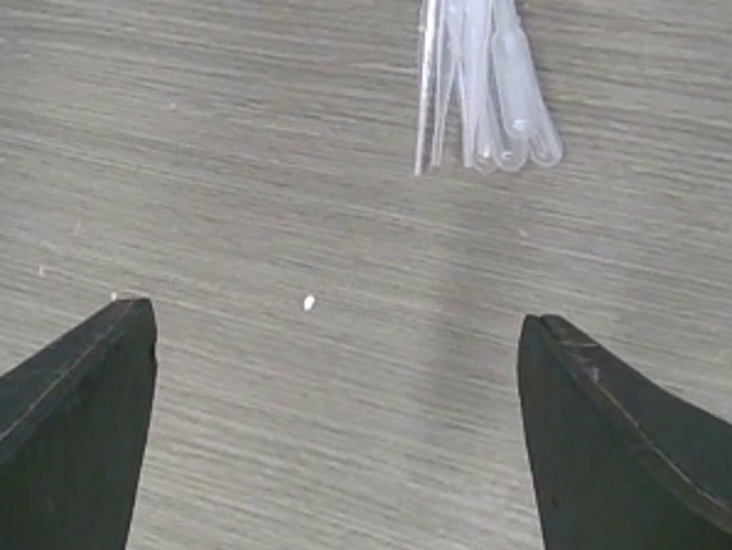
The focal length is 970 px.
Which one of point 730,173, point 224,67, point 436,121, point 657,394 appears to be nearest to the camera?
point 657,394

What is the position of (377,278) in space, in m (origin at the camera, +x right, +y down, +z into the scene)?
(0.004, 0.001, 0.350)

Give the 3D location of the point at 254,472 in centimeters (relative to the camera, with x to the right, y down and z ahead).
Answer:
(-4.1, 7.2, 35.8)

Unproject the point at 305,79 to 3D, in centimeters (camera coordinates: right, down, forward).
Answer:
(-2.3, -7.4, 36.1)

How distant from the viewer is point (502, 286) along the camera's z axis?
339 millimetres

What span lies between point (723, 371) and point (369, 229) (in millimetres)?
130

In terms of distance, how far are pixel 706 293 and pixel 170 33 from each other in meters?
0.223

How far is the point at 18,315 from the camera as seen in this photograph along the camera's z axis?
1.270 feet

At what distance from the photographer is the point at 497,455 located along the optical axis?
0.336 m

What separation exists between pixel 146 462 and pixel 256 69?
0.156 meters

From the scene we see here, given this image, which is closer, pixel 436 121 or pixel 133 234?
pixel 436 121

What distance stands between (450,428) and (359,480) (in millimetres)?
38

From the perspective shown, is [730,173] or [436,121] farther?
[436,121]

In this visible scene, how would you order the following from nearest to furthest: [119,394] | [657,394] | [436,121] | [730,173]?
[657,394] → [119,394] → [730,173] → [436,121]

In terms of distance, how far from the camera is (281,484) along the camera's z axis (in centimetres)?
35.5

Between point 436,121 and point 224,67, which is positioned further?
point 224,67

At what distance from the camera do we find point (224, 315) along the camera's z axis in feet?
1.195

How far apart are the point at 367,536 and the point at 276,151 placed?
144 millimetres

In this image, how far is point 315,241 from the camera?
35.7cm

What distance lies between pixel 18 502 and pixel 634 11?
0.964 feet

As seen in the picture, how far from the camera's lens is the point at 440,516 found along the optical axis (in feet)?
1.116

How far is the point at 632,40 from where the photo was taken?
332 millimetres

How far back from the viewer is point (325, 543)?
1.148 ft
